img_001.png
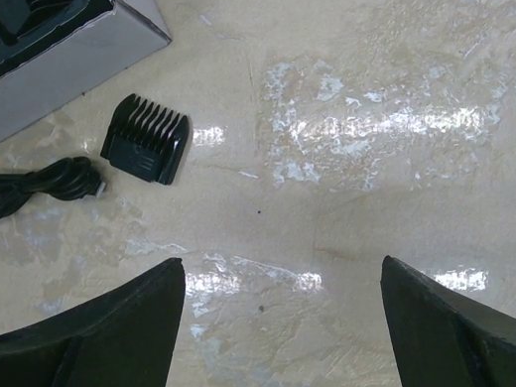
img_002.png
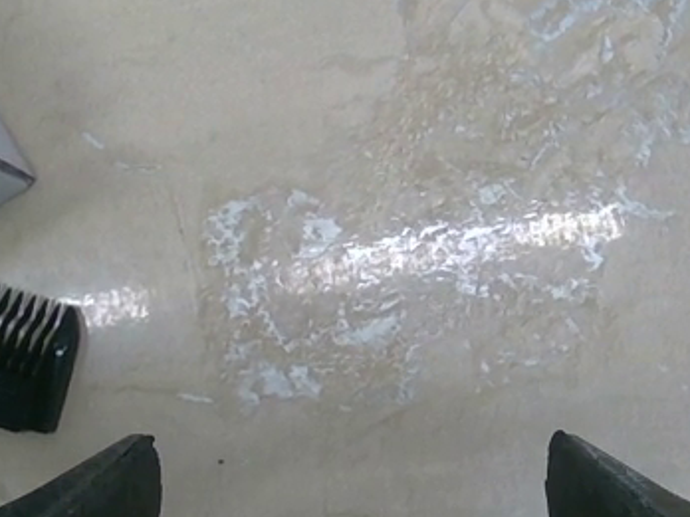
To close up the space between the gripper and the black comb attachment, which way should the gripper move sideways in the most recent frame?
Left
